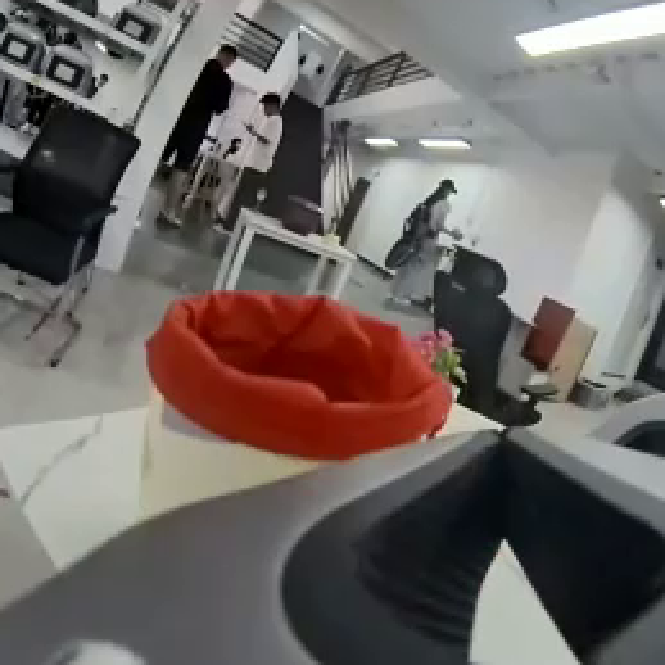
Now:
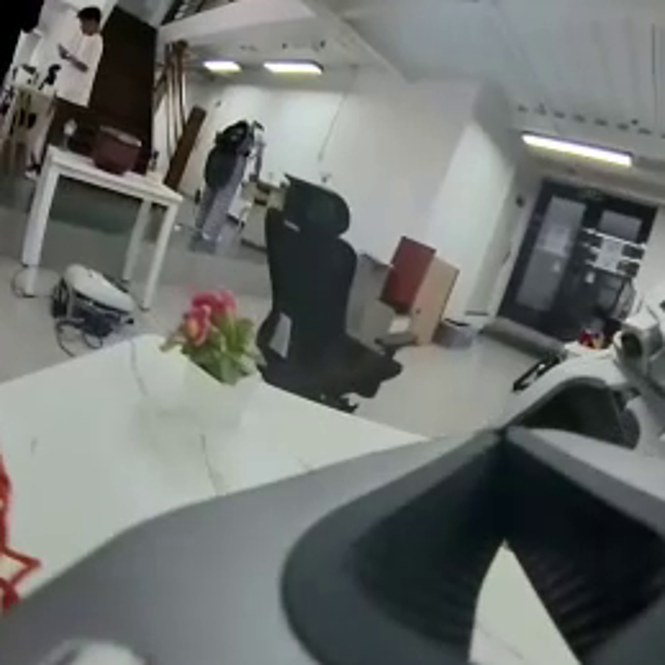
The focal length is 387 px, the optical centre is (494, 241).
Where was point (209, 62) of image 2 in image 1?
[369, 139]
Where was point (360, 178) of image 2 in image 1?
[509, 242]
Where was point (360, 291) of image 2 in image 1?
[509, 346]
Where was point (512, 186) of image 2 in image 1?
[651, 248]
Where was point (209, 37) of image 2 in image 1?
[369, 117]
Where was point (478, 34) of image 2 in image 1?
[612, 108]
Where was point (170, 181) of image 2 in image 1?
[341, 240]
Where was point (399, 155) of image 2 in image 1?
[542, 222]
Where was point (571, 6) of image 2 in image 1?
out of view
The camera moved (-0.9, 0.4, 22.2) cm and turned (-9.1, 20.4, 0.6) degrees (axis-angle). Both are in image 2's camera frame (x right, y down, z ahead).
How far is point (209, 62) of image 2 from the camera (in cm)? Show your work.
In image 1: (369, 139)
Lens distortion: too large to triangulate
Estimated depth ~ 433.7 cm
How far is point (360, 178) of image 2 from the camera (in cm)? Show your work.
In image 1: (509, 242)
Lens distortion: small
Corrected for the turn = (509, 242) rotated by (9.1, -20.4, -0.6) degrees = (366, 178)
Shift in x = 366 - 360 = 6 px, too small to triangulate
Estimated depth ~ 412.0 cm
